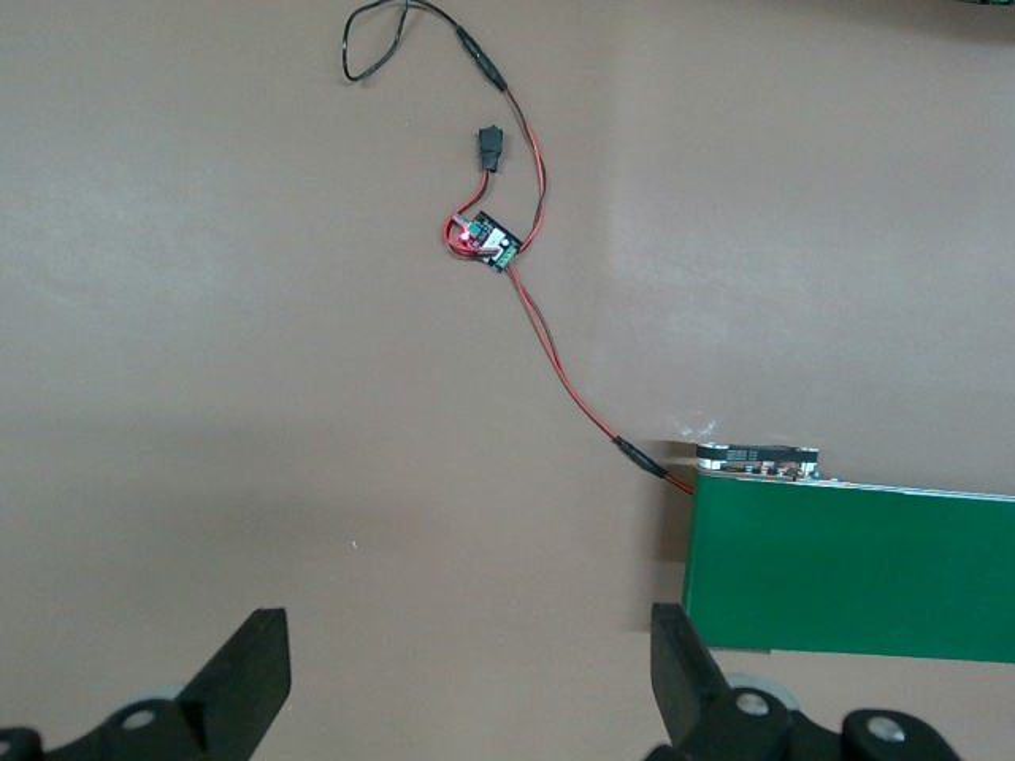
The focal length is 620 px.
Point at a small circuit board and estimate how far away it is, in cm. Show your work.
Position in the image: (498, 246)
Edges: (468, 223), (511, 258)
Size in pixels = √((511 − 468)² + (258 − 223)²) = 55 px
Real size ≈ 5.0 cm
Depth = focal length × real size / size in pixels = 620 × 5.0 / 55 = 56.4 cm
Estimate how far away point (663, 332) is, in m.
0.580
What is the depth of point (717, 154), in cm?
57.0
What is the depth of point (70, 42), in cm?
53.4
